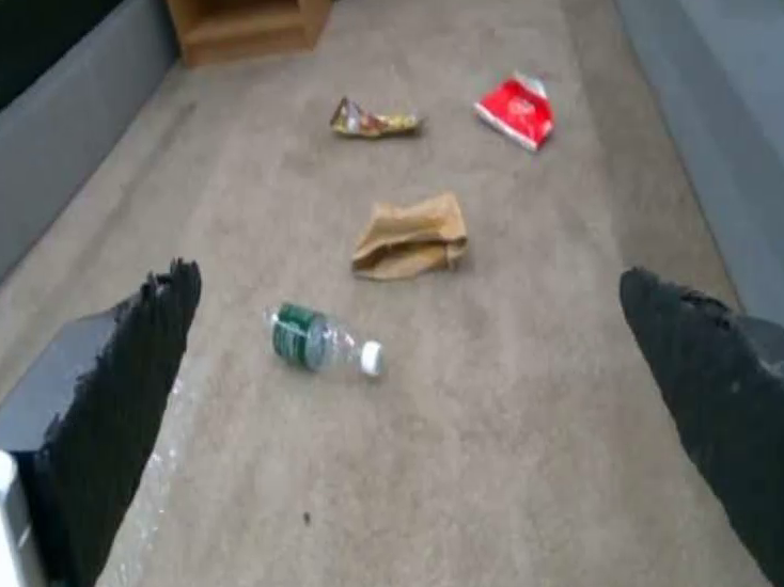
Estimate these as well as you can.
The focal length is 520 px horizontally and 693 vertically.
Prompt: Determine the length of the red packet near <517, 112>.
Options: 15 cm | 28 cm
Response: 15 cm

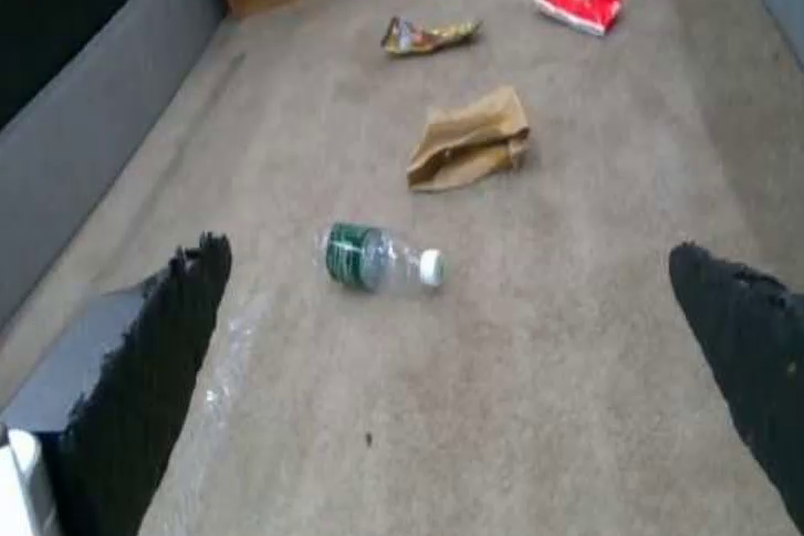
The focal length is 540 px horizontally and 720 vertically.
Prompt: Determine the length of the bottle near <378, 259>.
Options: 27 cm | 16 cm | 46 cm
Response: 16 cm

